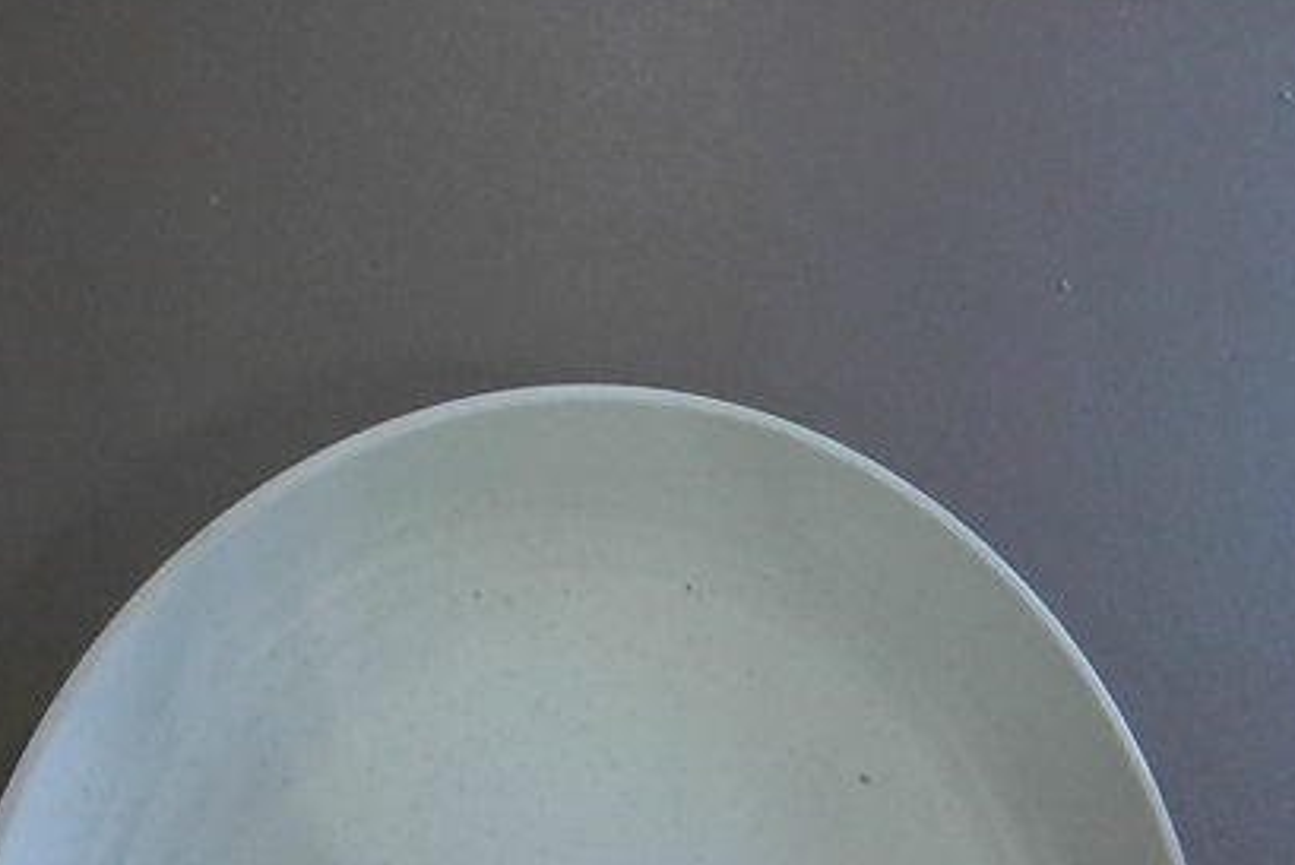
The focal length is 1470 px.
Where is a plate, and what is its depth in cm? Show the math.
Pixel: (615, 689)
Endpoints: (14, 779), (1150, 779)
Span in pixels = 1150 - 14 = 1136 px
Real span ≈ 18.6 cm
Distance = focal length · real span / span in pixels = 1470 · 18.6 / 1136 = 24.1 cm
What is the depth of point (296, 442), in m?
0.258
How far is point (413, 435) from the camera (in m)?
0.236
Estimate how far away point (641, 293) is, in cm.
28.7
